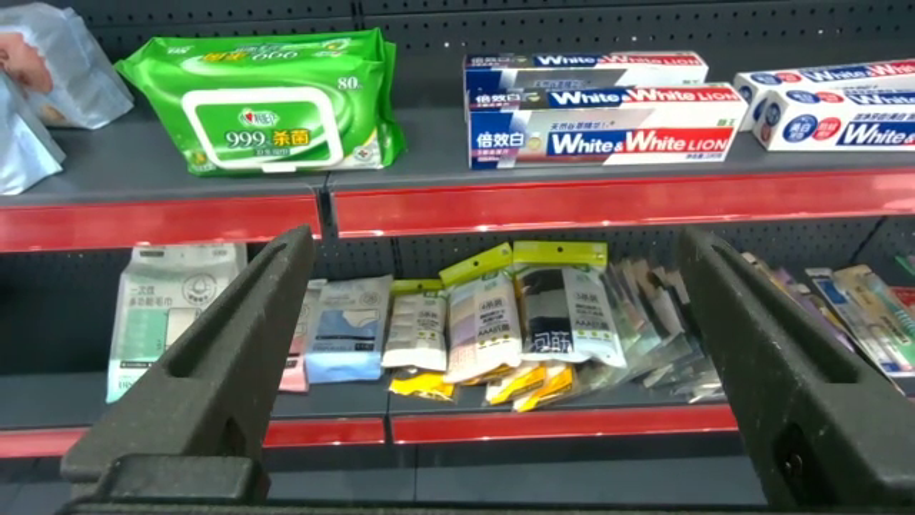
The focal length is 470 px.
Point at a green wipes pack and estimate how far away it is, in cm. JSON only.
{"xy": [272, 105], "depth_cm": 37.1}
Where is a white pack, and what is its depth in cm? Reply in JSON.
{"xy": [55, 62], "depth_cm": 45.9}
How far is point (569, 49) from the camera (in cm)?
60.4
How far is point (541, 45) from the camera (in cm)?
60.0
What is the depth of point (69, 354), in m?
0.808
